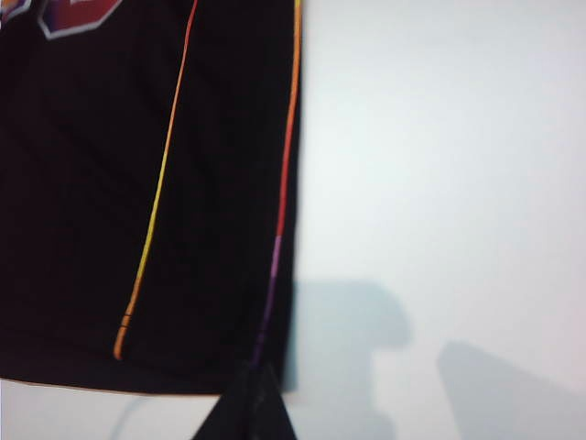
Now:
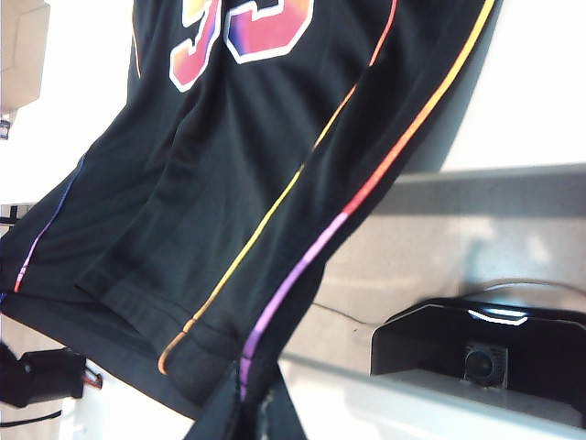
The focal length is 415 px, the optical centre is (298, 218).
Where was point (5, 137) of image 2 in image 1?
out of view
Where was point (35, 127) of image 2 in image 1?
out of view
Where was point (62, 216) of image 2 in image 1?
out of view
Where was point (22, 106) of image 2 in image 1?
out of view
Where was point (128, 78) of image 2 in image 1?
out of view
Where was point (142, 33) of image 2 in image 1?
out of view
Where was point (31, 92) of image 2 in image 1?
out of view
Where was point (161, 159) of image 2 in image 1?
out of view
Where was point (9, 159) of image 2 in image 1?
out of view
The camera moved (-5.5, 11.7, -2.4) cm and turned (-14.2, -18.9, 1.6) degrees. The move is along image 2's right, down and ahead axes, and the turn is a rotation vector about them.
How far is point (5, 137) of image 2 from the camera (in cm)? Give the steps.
In image 1: out of view, so can't triangulate
Estimated depth ≈ 82.6 cm
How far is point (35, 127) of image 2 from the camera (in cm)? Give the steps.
In image 1: out of view, so can't triangulate
Estimated depth ≈ 72.4 cm
